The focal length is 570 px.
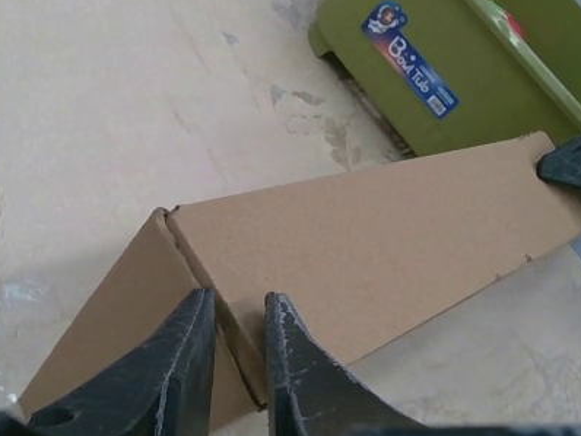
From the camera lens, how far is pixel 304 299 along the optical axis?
0.539ft

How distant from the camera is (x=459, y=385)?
0.46m

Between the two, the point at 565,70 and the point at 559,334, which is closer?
the point at 559,334

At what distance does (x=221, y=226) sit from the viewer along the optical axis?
162 millimetres

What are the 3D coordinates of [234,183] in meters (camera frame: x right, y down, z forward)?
(-0.044, -0.027, 0.440)

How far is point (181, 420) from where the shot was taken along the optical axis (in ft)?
0.27

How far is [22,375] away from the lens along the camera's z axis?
28.3cm

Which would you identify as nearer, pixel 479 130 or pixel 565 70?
pixel 479 130

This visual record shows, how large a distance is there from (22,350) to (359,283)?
20.0 cm

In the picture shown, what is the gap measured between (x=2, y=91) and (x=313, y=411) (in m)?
0.36

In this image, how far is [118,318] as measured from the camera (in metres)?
0.18

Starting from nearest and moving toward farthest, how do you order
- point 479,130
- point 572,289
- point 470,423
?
point 470,423 < point 479,130 < point 572,289

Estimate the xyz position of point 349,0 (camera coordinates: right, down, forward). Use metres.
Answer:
(0.057, -0.211, 0.551)

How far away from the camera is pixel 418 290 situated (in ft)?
0.64

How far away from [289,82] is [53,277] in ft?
1.04

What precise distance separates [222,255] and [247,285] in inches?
0.42

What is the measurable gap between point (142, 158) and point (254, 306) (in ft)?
0.90

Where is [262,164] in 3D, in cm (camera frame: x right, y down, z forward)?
(-2.4, -4.5, 46.9)

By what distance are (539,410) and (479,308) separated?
0.326ft

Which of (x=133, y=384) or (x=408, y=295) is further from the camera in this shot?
(x=408, y=295)

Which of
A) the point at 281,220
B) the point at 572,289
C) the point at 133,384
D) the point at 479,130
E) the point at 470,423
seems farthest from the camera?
the point at 572,289

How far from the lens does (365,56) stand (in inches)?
22.05

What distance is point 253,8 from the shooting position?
589 mm
